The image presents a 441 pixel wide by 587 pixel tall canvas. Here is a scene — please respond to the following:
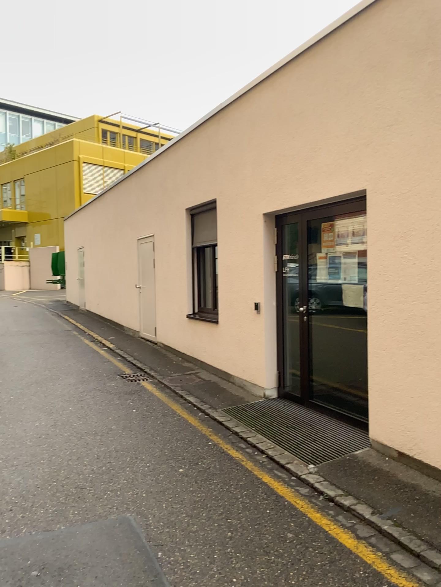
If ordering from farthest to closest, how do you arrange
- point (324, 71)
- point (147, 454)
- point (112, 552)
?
point (324, 71) > point (147, 454) > point (112, 552)

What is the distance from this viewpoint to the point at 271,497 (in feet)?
11.1

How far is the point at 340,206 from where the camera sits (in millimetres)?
4746

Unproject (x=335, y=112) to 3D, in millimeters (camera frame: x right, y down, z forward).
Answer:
(1064, -1608, 4480)

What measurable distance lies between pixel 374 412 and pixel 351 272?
1320 mm

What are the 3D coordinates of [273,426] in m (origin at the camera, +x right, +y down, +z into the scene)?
(0.52, 1.36, 4.75)

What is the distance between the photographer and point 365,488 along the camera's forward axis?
11.3 feet

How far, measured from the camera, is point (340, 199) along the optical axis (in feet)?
15.1

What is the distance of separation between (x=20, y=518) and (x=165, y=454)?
1365 mm

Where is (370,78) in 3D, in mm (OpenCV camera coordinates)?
(1251, -1744, 4059)

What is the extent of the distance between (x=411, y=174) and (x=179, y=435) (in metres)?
3.04

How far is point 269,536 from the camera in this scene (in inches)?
115

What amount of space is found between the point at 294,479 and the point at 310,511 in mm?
468

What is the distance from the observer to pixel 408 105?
3693 millimetres

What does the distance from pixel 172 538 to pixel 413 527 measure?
4.80ft

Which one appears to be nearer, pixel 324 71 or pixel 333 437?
pixel 333 437

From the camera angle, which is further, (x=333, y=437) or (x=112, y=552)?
(x=333, y=437)

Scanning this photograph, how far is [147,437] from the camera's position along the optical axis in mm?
4520

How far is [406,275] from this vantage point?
3.76 metres

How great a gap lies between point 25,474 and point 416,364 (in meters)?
3.03

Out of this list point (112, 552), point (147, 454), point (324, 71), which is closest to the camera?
point (112, 552)

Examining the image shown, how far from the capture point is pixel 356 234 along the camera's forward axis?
4.56 metres
